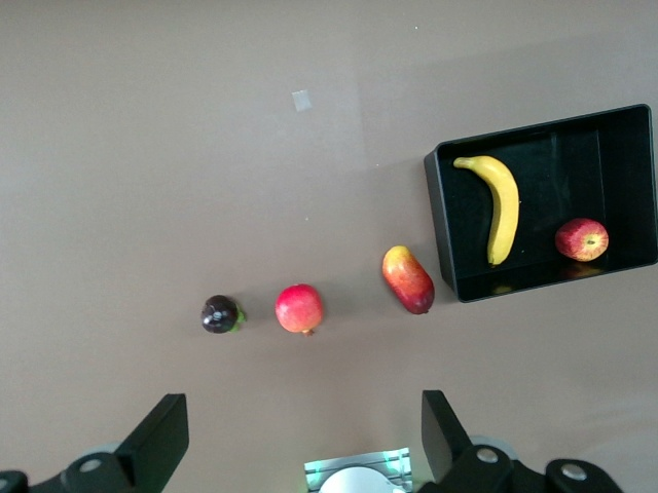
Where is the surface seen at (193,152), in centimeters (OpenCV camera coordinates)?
(-22.5, -16.1, 64.7)

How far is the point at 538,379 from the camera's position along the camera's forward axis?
2.390 ft

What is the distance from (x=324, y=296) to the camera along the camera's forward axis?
69.1 centimetres

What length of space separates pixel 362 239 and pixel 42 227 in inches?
21.00

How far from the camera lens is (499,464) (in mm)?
100

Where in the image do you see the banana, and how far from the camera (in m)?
(500, 205), 0.636 m

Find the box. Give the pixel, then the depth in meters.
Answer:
(442,227), 0.619 meters

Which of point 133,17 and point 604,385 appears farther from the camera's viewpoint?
point 604,385

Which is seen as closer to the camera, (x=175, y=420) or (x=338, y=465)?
(x=175, y=420)

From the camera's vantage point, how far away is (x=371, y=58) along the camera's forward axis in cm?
63.6

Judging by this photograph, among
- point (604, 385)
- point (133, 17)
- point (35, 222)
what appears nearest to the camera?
point (133, 17)

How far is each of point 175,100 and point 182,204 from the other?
0.167m

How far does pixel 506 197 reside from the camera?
2.061 ft

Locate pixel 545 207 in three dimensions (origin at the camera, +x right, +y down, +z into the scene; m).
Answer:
(0.368, -0.074, 0.683)

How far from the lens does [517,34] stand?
63.9 centimetres

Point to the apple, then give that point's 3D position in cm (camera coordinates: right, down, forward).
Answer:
[581, 239], at (39.9, -1.8, 63.3)

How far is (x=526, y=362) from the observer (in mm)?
723

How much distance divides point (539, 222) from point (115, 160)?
71.9 centimetres

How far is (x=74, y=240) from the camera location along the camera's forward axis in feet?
2.168

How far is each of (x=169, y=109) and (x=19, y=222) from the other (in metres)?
0.314
